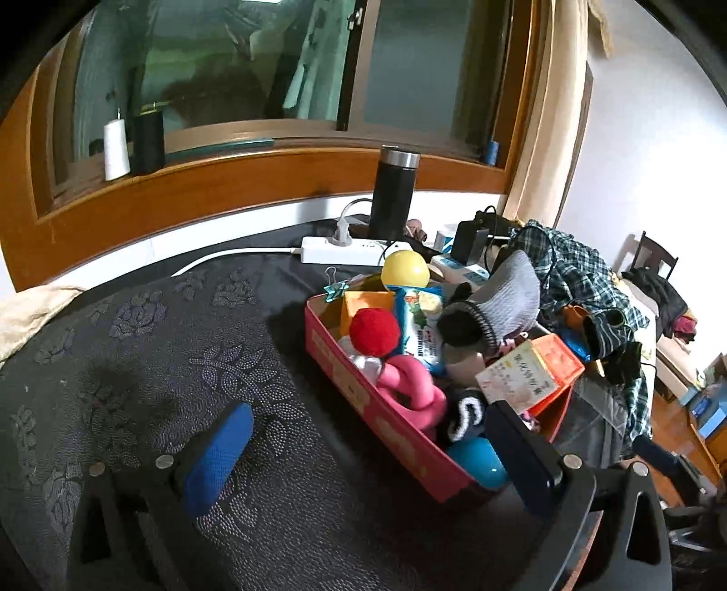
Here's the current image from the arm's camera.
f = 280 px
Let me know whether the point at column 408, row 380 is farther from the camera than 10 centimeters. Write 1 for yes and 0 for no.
1
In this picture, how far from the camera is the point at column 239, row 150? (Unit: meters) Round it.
Somewhere near 0.42 meters.
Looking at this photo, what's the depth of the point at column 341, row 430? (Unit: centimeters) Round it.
Approximately 23 centimeters.
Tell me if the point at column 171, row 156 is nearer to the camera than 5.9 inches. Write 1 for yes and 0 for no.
0
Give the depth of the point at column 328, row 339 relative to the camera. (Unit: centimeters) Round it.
The camera is 24 centimeters from the point at column 328, row 339.
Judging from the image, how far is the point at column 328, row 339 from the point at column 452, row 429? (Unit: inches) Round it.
~5 inches
